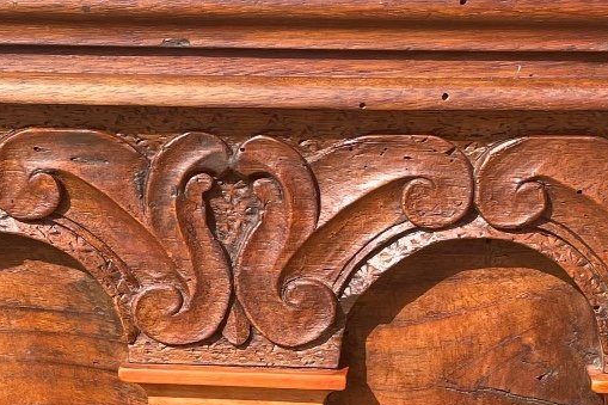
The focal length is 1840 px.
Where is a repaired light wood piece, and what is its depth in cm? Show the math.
Pixel: (235, 386)
Endpoints: (118, 375), (339, 390)
Apparent size = sqrt((339 - 118)^2 + (390 - 375)^2) = 222 px
Real size ≈ 9.7 cm
Distance = focal length * real size / apparent size = 1840 * 9.7 / 222 = 80.4 cm
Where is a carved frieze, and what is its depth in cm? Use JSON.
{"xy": [250, 229], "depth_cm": 79.0}
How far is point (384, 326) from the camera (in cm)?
81.1
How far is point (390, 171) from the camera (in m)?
0.776
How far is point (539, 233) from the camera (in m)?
0.784
